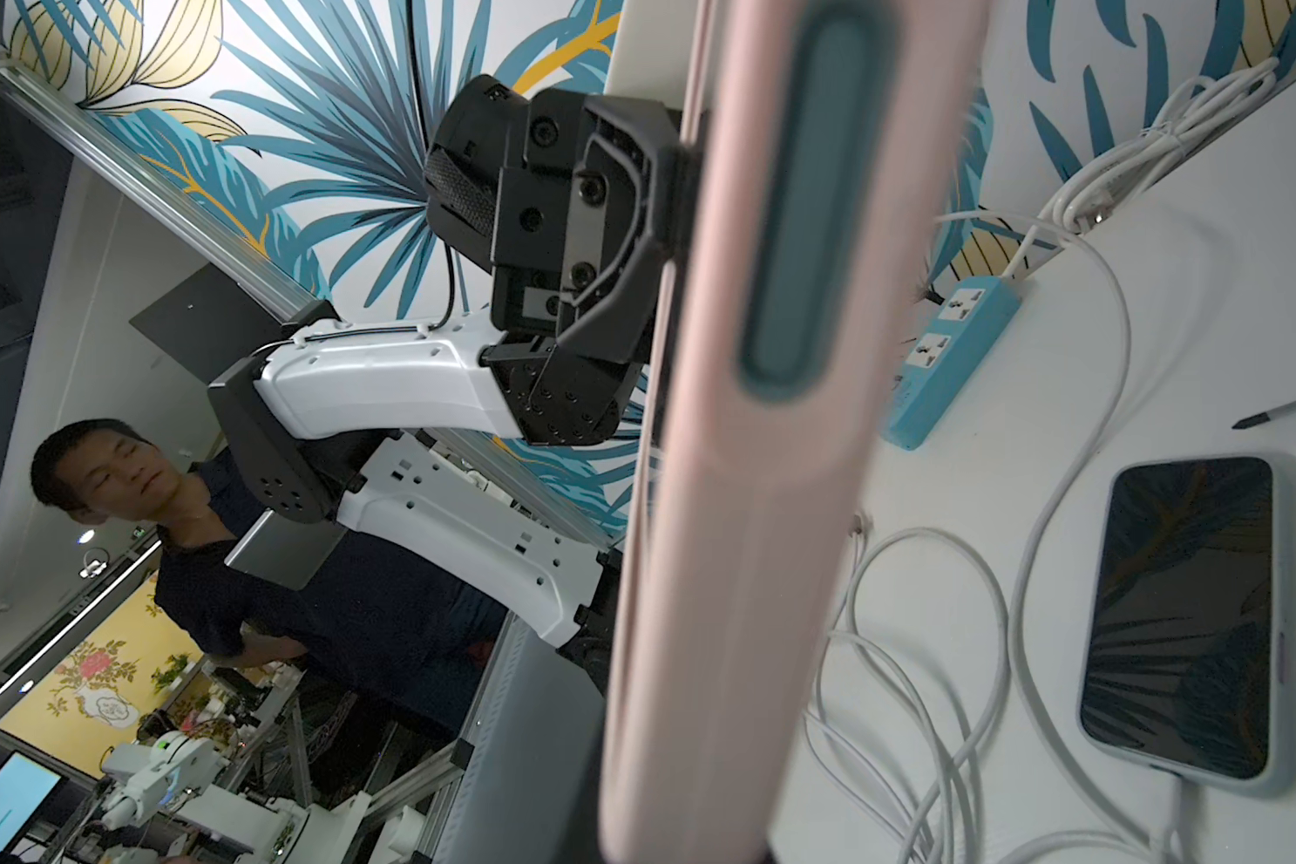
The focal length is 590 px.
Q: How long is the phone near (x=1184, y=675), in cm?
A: 14.7
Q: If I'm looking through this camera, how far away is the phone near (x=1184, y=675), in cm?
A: 26.6
